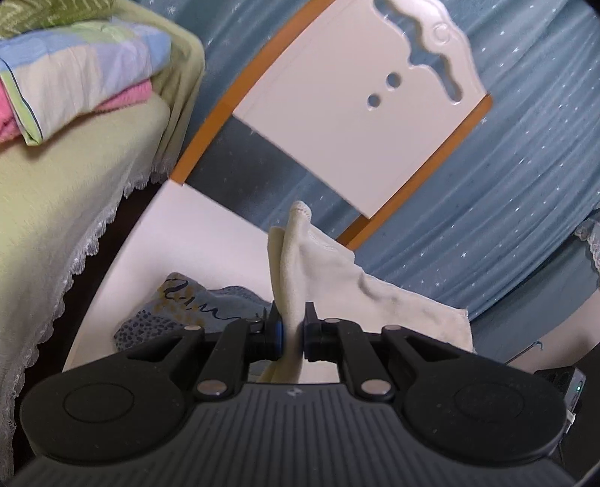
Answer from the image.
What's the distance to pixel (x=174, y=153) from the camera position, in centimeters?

70.8 centimeters

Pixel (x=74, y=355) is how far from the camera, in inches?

6.5 inches

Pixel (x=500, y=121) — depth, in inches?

31.8 inches

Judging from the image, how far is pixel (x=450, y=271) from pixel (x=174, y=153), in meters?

1.339 meters

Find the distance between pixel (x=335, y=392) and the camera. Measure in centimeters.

6.0 centimeters

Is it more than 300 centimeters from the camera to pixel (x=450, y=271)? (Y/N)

N

